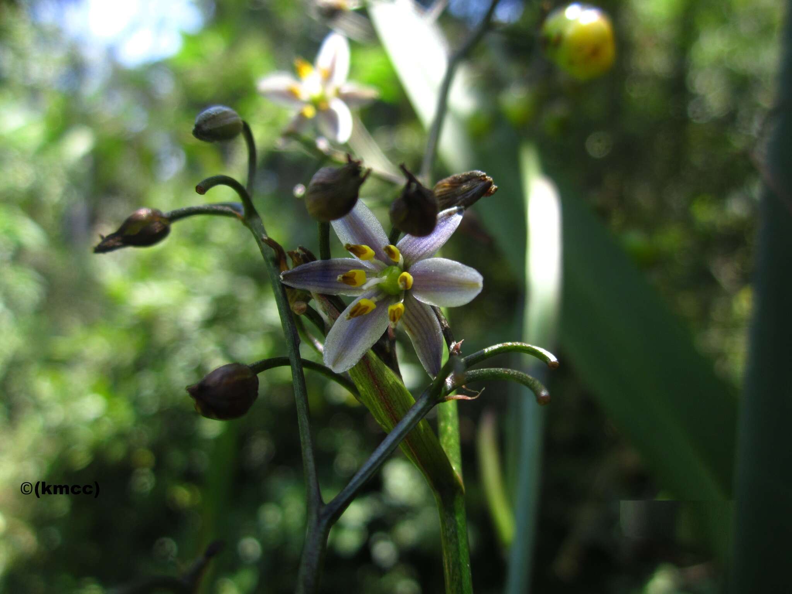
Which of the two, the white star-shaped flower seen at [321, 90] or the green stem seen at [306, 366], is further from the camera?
the white star-shaped flower
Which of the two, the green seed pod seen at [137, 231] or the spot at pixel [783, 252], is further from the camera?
the spot at pixel [783, 252]
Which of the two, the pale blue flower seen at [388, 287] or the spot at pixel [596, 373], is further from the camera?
the spot at pixel [596, 373]
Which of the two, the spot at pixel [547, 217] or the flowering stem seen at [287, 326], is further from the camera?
the spot at pixel [547, 217]
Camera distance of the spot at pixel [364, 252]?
7.4 cm
